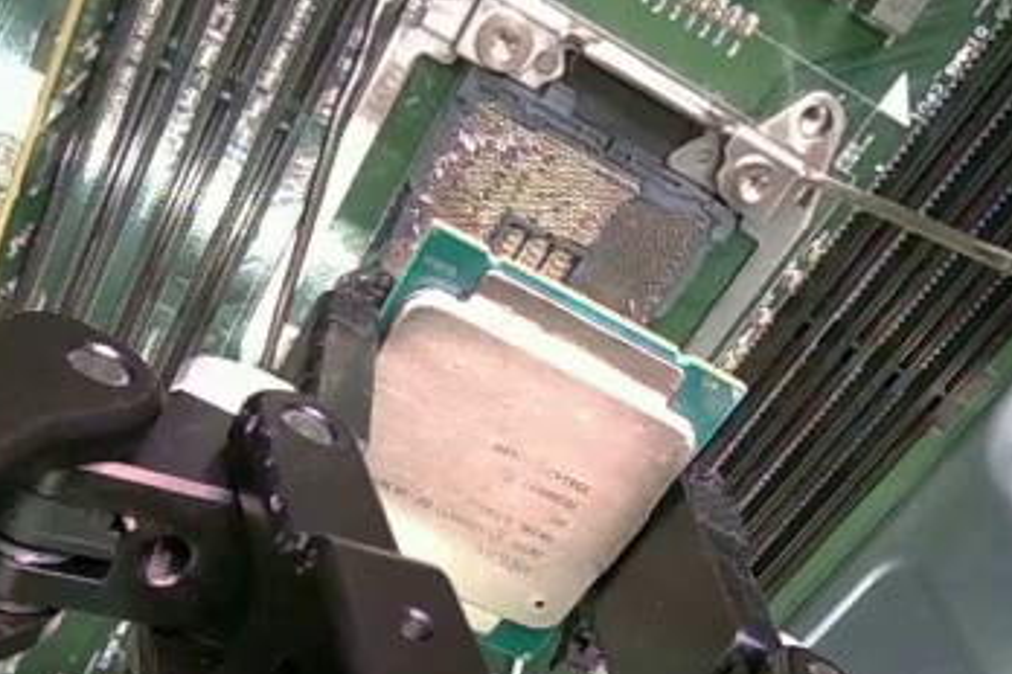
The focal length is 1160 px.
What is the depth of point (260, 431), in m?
0.11
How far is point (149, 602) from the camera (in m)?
0.11
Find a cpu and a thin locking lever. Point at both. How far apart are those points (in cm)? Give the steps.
Cpu: at (521, 422), depth ≈ 14.6 cm
Thin locking lever: at (990, 257), depth ≈ 14.3 cm
Offset across the image ≈ 6.2 cm
Depth offset = 14.6 − 14.3 = 0.3 cm
Distance = √(offset across the image² + depth offset²) = √(6.2² + 0.3²) = 6.2 cm
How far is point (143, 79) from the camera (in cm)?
18.0
